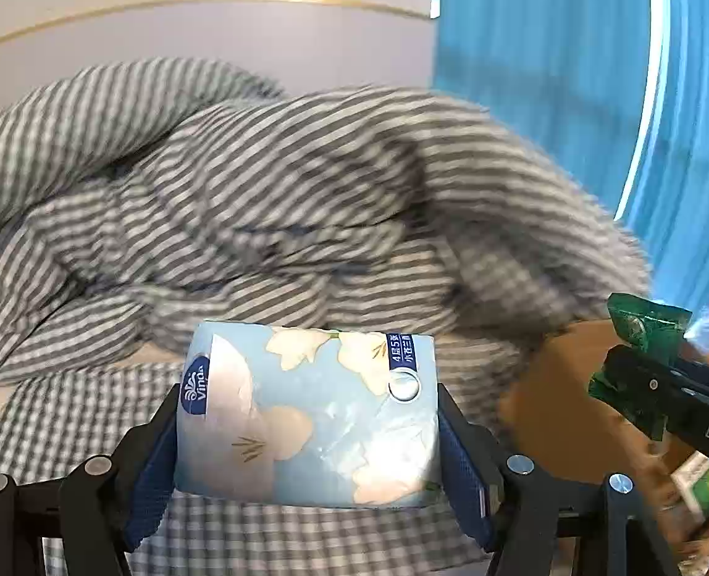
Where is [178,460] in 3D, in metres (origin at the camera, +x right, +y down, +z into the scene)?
(-0.046, 0.046, 0.086)

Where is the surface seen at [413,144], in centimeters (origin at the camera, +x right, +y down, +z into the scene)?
(6.6, -15.3, 38.6)

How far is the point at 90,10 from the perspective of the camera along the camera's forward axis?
74.0 cm

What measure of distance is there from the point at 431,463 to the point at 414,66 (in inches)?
54.49

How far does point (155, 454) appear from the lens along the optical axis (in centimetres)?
7.4

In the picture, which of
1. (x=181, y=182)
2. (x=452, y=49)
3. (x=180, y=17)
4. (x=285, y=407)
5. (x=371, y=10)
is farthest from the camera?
(x=452, y=49)

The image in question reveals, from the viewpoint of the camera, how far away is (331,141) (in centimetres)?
37.8

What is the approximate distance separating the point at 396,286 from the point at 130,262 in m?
0.351

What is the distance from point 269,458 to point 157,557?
0.298m

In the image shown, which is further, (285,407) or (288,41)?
(288,41)

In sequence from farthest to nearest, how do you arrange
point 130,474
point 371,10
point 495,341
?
point 371,10, point 495,341, point 130,474

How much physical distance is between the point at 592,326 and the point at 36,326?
69.4 centimetres

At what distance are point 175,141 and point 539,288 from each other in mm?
493

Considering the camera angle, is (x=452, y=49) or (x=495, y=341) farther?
(x=452, y=49)

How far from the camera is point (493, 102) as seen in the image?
1407 millimetres

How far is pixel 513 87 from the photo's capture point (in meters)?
1.389

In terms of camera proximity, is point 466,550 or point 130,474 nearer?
point 130,474

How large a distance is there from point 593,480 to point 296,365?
0.314 metres

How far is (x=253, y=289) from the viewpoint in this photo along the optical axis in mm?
476

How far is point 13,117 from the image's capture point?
261 mm

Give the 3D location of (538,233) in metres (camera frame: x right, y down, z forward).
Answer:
(0.209, -0.061, 0.394)

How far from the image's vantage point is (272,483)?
3.53 inches

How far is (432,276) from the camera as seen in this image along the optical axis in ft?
1.663
